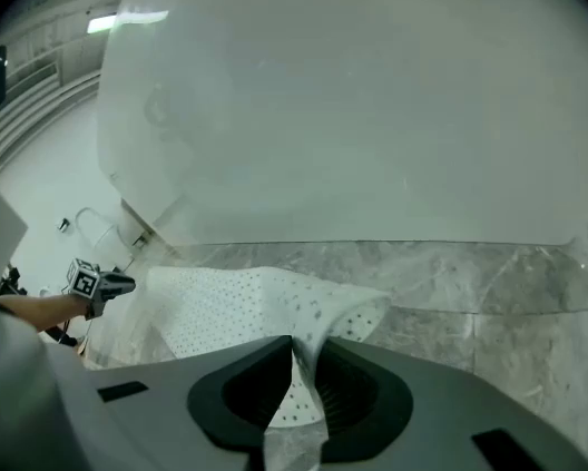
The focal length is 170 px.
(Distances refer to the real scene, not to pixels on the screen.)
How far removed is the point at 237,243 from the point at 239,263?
93mm

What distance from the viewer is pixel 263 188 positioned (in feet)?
0.95

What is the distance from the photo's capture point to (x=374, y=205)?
0.22 m

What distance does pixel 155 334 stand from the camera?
336 millimetres

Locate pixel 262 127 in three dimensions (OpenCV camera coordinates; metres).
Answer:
(-0.043, -0.145, 0.207)

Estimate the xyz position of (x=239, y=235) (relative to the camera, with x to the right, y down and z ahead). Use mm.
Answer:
(-140, -1, 429)

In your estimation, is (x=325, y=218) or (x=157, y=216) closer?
(x=325, y=218)

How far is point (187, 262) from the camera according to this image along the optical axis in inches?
21.75

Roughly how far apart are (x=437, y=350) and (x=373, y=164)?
0.750 feet

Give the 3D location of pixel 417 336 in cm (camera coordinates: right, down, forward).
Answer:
(14.2, 11.4, 14.6)

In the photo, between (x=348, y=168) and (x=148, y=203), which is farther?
(x=148, y=203)

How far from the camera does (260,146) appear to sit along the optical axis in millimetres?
230

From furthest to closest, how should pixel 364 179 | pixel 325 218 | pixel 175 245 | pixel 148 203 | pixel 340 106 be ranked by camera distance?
pixel 175 245 → pixel 148 203 → pixel 325 218 → pixel 364 179 → pixel 340 106

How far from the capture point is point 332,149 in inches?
7.71

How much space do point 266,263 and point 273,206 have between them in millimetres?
120

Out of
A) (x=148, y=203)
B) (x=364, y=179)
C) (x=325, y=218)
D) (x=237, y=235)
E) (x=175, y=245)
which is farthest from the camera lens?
(x=175, y=245)

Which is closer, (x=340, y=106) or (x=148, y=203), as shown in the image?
(x=340, y=106)

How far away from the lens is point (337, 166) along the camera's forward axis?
0.681 feet

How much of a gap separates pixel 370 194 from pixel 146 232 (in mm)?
3069

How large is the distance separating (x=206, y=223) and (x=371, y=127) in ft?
1.51

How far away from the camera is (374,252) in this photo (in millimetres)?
255

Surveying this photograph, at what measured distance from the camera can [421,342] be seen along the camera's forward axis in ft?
0.46

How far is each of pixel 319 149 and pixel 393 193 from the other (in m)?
0.11
